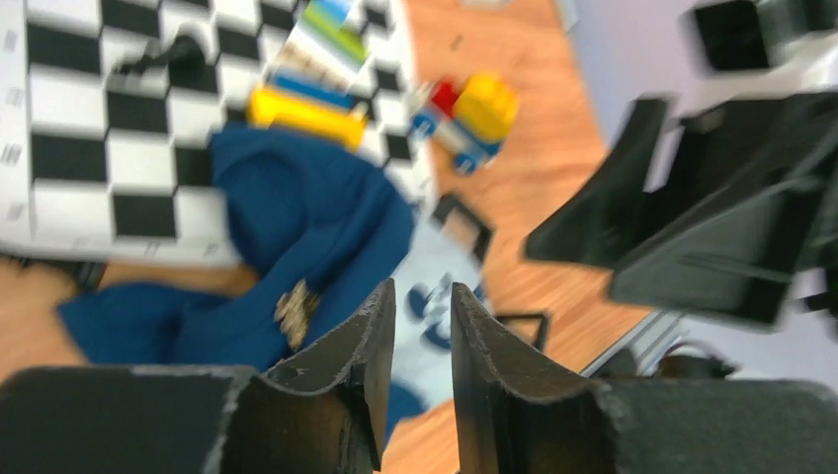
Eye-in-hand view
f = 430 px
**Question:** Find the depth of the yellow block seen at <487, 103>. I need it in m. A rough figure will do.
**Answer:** 0.41

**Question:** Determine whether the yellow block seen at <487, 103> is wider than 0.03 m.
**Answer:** yes

